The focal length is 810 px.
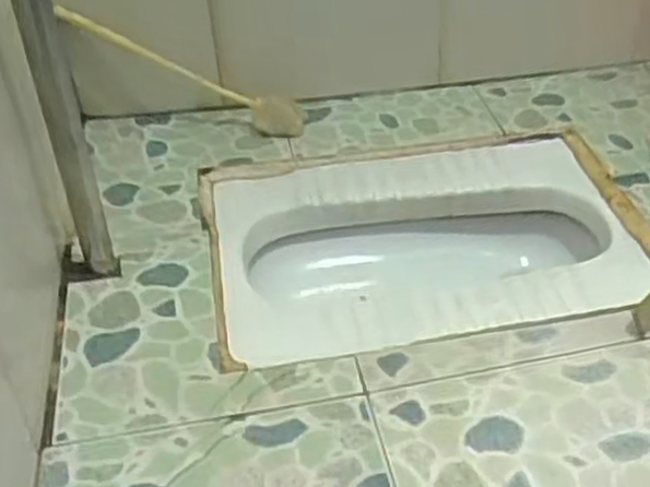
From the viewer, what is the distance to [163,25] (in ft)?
4.730

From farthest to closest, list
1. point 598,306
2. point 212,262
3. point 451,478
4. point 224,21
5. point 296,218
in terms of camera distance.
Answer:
point 224,21, point 296,218, point 212,262, point 598,306, point 451,478

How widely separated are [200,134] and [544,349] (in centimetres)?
60.3

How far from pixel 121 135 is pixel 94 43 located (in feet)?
0.436

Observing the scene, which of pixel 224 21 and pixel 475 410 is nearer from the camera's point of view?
pixel 475 410

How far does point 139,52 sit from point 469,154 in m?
0.471

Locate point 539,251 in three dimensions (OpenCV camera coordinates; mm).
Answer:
(290, 11, 1071)

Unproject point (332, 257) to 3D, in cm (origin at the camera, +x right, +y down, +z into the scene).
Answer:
(1.2, 1.7, 103.9)

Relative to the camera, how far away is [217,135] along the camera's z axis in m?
1.162

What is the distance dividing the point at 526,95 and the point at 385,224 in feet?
1.128

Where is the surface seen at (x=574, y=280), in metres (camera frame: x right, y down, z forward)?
(0.281, 0.041, 0.889)

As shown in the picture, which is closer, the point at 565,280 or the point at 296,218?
the point at 565,280

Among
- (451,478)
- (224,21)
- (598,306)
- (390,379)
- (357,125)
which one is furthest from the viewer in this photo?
(224,21)

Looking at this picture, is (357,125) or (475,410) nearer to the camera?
(475,410)

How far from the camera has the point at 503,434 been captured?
702mm

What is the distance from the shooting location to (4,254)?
0.921 metres

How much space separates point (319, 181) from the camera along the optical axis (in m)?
1.082

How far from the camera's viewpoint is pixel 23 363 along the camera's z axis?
759 millimetres

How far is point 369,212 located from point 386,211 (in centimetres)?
2.2

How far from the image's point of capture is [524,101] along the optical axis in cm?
121.6

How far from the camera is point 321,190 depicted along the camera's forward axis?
3.512ft

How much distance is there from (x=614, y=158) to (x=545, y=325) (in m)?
0.349

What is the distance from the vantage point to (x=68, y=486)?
0.682 meters
